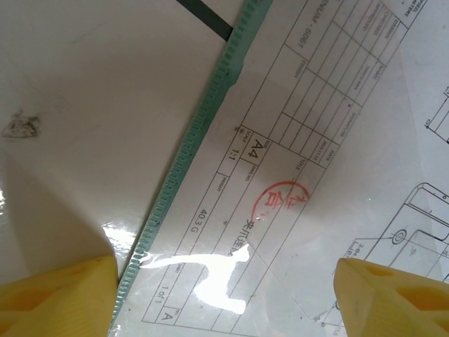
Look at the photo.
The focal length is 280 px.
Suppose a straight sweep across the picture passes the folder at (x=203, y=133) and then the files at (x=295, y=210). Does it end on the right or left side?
right

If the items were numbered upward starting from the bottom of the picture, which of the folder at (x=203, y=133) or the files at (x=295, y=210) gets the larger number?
the folder

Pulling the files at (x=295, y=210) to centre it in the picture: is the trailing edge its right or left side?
right

